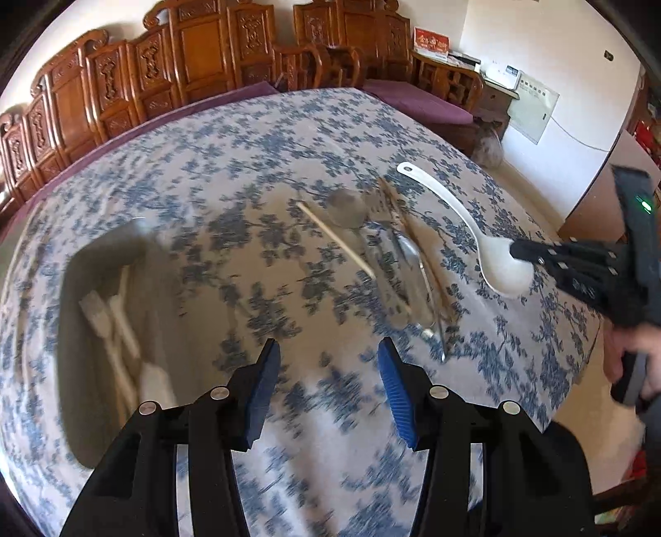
### Between the surface at 255,379 and the surface at 358,351, which is further from where the shot was taken?
1: the surface at 255,379
2: the surface at 358,351
2

### The surface at 328,85 and the surface at 355,203: which of them is farther from the lens?
1: the surface at 355,203
2: the surface at 328,85
2

### Tell me: the surface at 486,207 or the surface at 279,240, which is nearer the camera?
1: the surface at 486,207
2: the surface at 279,240
2

### Is the surface at 207,202 in excess of 100 mm from the lens?
1: No
2: Yes
2

### Calculate the distance from the surface at 279,240 to the surface at 355,203.
1: 52 mm
2: 27 mm
3: 101 mm
4: 197 mm
3

